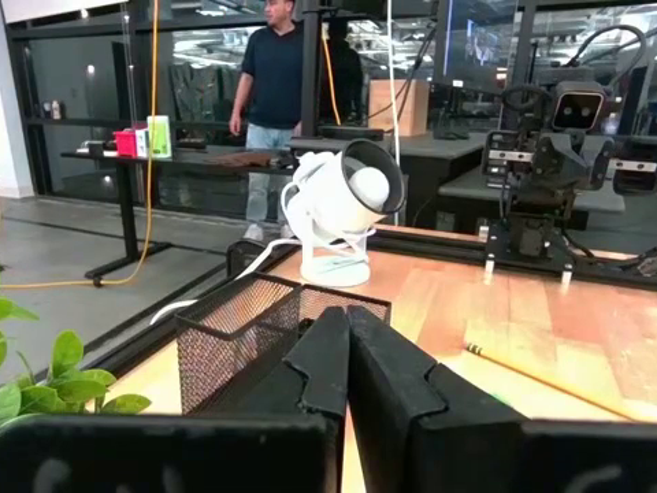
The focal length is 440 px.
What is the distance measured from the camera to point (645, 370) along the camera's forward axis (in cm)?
46.8

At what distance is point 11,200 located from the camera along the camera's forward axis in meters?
4.185

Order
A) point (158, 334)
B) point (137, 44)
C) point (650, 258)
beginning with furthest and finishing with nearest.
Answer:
point (137, 44)
point (650, 258)
point (158, 334)

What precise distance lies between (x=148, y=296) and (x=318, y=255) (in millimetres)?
1949

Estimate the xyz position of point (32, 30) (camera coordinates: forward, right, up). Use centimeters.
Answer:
(376.1, -265.4, 193.3)

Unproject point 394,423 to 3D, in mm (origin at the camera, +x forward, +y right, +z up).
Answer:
(63, 9, -25)

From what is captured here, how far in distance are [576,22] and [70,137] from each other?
4159 millimetres

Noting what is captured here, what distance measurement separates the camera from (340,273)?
2.158 ft

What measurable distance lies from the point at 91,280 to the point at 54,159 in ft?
7.497

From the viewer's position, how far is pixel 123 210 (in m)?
2.792

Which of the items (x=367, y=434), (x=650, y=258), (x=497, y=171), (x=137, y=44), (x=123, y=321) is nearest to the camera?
(x=367, y=434)

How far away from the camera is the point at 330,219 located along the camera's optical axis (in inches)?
23.64

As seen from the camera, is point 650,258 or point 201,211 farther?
point 201,211

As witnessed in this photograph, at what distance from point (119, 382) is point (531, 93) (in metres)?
0.592

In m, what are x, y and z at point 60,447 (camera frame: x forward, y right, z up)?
(0.033, -0.021, -0.016)

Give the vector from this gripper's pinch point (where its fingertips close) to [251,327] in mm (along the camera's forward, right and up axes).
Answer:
(227, -62, -42)

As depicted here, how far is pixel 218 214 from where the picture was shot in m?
3.777

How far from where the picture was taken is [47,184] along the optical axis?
13.840ft

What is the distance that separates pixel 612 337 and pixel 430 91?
41.00 inches

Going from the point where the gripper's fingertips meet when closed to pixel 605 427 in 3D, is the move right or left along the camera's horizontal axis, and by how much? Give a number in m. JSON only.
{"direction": "right", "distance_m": 0.020}

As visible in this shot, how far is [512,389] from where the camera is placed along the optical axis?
1.391ft

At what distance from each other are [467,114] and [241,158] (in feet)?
4.063

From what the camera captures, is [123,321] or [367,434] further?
[123,321]

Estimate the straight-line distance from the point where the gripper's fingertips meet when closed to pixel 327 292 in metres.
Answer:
0.385

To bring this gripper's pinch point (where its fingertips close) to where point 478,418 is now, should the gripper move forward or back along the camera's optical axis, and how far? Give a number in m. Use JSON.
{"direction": "back", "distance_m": 0.052}

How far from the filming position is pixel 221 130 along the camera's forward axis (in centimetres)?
345.8

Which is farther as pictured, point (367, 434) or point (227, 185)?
point (227, 185)
